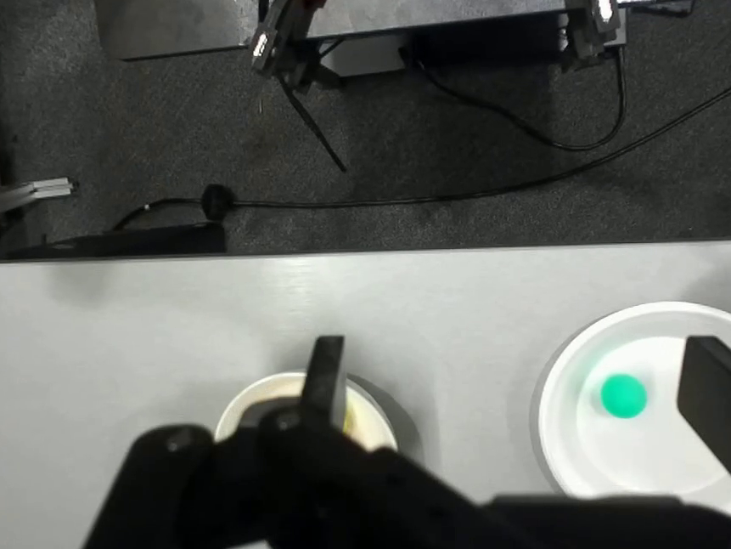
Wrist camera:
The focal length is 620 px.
The surface at 19,89 or the bowl seen at 377,421: which one is nearer the camera?
Options: the bowl seen at 377,421 | the surface at 19,89
=> the bowl seen at 377,421
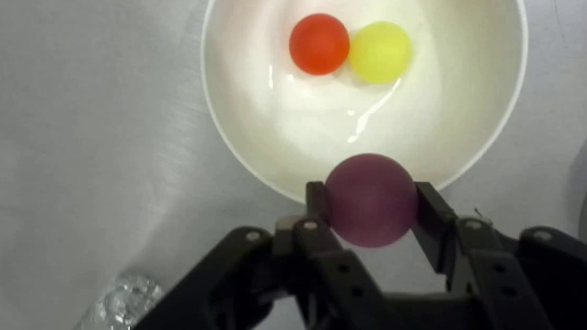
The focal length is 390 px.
The surface at 408,257 or the yellow ball seen at 380,52: which one is nearer the camera?
Options: the surface at 408,257 | the yellow ball seen at 380,52
=> the yellow ball seen at 380,52
